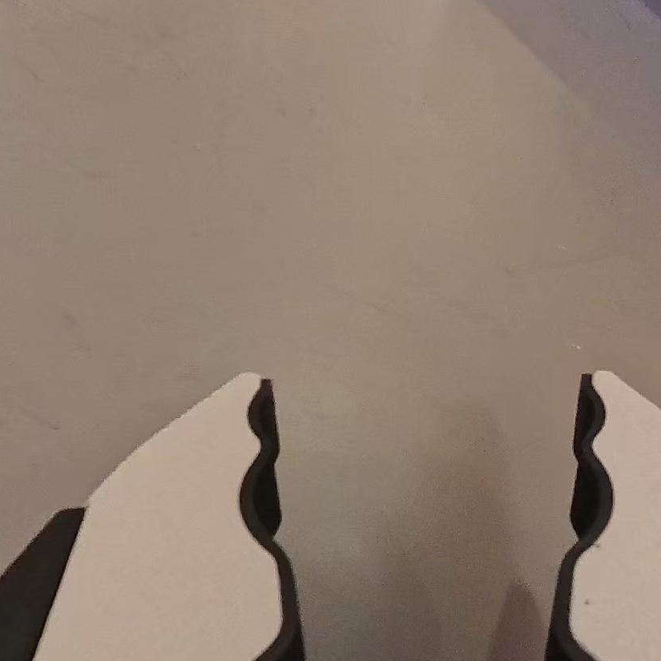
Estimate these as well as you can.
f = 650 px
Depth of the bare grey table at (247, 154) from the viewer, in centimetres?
Looks like 26.0 cm.
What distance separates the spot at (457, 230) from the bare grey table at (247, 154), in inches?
Roughly 3.3 in in a straight line.
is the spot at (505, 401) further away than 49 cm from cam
no
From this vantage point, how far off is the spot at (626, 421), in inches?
Roughly 3.9 in.
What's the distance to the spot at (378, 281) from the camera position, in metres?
Close to 0.230 m.
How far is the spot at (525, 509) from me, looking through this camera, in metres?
That's 0.183 m.
